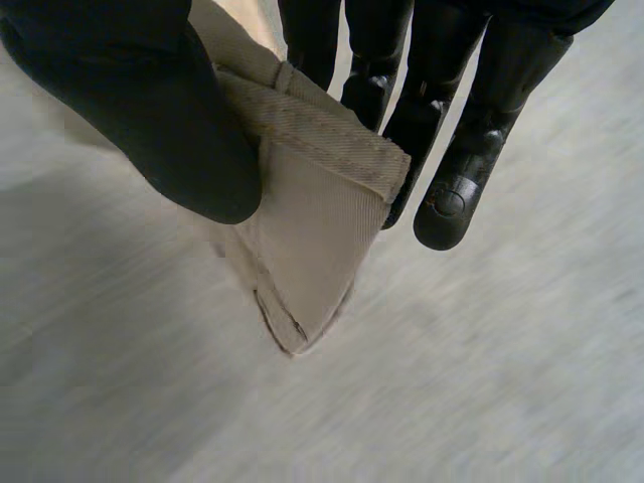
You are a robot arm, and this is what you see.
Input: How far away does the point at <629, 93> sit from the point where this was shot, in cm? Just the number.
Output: 69.2
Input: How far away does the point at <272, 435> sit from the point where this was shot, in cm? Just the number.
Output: 50.5
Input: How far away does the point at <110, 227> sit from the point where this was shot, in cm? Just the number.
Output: 56.6
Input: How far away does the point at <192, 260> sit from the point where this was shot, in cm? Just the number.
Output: 56.2
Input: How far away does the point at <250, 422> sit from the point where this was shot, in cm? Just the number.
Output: 50.7
